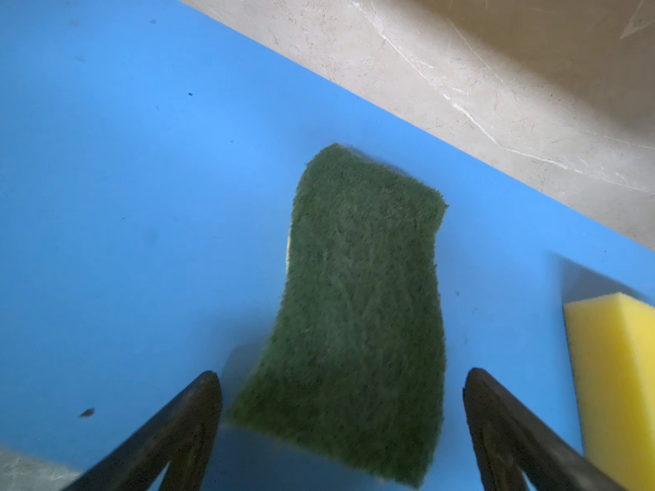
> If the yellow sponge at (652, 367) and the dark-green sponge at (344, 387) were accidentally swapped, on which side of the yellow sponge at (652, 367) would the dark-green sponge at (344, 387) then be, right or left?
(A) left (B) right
B
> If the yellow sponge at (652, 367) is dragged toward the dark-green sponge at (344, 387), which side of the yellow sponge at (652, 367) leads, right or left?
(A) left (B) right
A
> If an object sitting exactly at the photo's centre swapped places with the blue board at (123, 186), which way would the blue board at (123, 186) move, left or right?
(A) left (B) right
B
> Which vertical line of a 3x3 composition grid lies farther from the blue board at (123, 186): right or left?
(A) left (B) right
B
